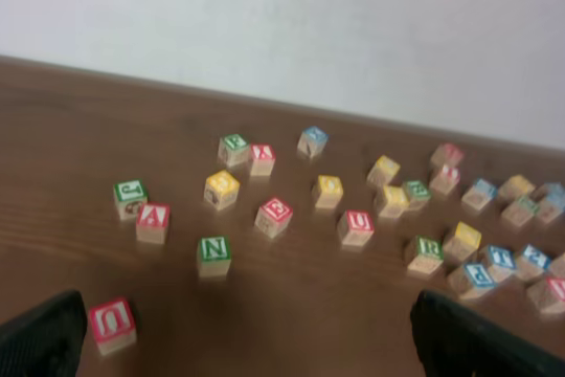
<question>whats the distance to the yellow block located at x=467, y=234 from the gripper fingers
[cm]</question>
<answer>43.0 centimetres</answer>
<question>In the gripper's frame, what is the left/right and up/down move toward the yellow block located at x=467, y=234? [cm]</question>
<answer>27.8 centimetres to the right, 16.4 centimetres down</answer>
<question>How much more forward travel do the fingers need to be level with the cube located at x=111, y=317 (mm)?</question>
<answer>132 millimetres</answer>
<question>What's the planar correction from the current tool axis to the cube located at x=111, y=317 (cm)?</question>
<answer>11.0 centimetres to the left, 14.6 centimetres down</answer>
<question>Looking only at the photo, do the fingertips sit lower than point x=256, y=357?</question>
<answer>no</answer>
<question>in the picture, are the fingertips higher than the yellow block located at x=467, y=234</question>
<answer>no</answer>
